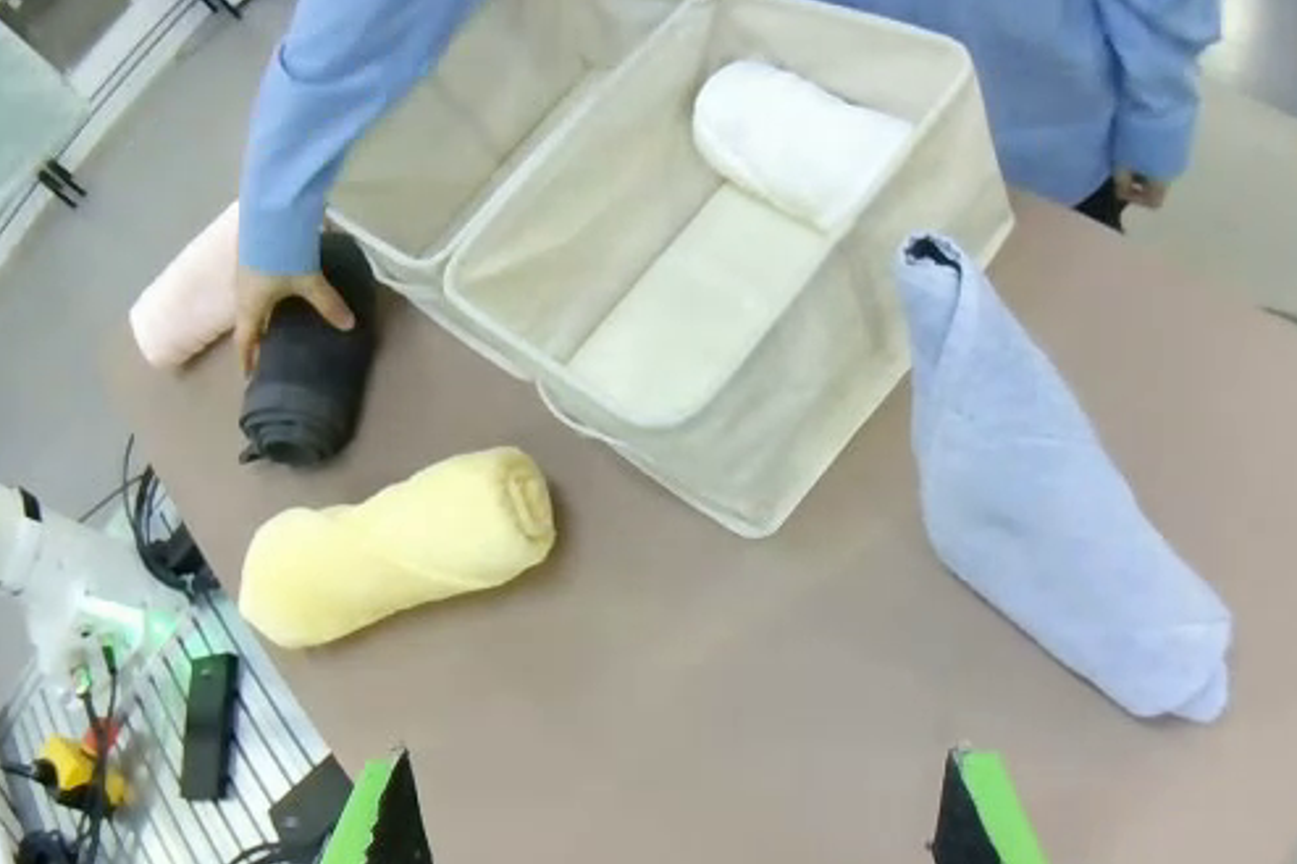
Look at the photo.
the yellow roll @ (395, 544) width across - 3.1 inches
